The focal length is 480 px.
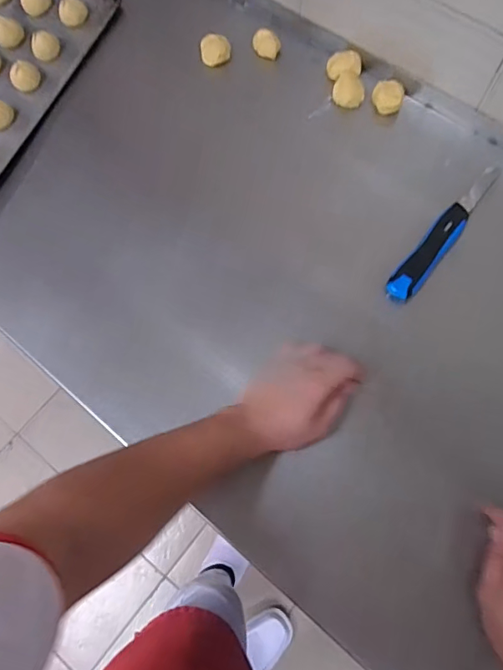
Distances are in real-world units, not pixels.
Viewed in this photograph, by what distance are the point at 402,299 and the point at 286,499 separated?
27.0 cm

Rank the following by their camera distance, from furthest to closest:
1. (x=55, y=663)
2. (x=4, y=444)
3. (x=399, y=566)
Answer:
(x=4, y=444) → (x=55, y=663) → (x=399, y=566)

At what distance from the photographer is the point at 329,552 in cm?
49.5

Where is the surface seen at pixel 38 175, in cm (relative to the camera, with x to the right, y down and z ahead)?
(-29.1, -21.8, 65.8)

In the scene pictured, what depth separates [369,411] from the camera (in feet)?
1.716

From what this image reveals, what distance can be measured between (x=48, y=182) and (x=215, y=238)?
0.241 metres

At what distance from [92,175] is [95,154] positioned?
0.037 meters

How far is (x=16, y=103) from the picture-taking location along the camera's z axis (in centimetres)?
71.6

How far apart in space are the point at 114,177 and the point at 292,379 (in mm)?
378

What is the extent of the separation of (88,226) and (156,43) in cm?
34.7

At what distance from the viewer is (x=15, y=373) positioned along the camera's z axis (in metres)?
1.438

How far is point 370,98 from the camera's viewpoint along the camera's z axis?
0.690 m

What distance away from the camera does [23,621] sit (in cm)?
23.3

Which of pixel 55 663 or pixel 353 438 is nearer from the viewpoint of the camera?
pixel 353 438

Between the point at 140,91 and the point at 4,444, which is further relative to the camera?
the point at 4,444

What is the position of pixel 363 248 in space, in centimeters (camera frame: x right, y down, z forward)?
(14.7, -11.3, 62.9)

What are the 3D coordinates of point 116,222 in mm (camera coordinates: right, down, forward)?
(-177, -148, 631)

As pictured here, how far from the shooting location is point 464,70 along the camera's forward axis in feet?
2.093

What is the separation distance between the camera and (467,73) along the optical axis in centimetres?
63.6

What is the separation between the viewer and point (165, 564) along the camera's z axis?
1278 millimetres

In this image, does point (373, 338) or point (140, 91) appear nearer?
point (373, 338)

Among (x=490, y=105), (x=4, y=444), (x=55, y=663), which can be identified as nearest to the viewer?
(x=490, y=105)

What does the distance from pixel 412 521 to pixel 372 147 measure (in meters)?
0.494
